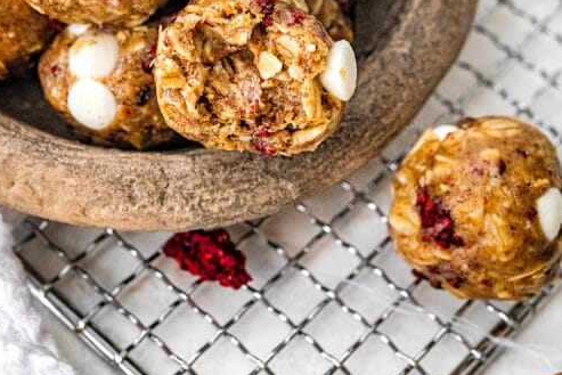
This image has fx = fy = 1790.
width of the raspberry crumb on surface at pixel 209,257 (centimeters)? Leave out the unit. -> 1.1
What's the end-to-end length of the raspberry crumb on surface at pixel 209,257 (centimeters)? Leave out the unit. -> 1.8
